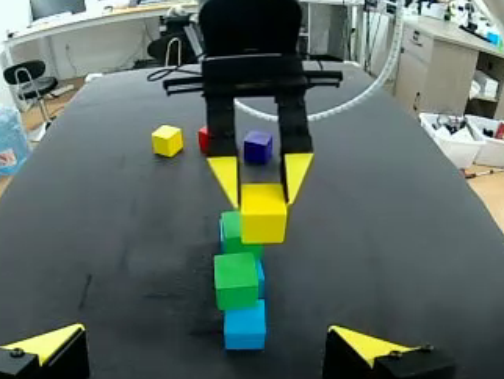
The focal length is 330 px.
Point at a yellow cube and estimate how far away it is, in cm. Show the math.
Position in the image: (263, 204)
Edge pixels: (262, 184), (262, 243)
Apparent size = 243 - 184 = 59 px
True size ≈ 4.2 cm
Distance = focal length · true size / apparent size = 330 · 4.2 / 59 = 23.5 cm
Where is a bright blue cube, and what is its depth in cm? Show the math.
Position in the image: (243, 321)
Edge pixels: (224, 324), (265, 324)
Apparent size = 265 - 224 = 41 px
True size ≈ 3.0 cm
Distance = focal length · true size / apparent size = 330 · 3.0 / 41 = 24.1 cm
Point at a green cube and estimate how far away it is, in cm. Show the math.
Position in the image: (237, 273)
Edge pixels: (235, 254), (238, 307)
Apparent size = √((238 - 235)² + (307 - 254)²) = 53 px
True size ≈ 3.9 cm
Distance = focal length · true size / apparent size = 330 · 3.9 / 53 = 24.3 cm
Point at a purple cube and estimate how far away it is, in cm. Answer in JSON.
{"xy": [257, 140], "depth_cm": 41.3}
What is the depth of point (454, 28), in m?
1.641
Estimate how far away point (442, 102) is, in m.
1.618
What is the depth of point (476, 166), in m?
1.599
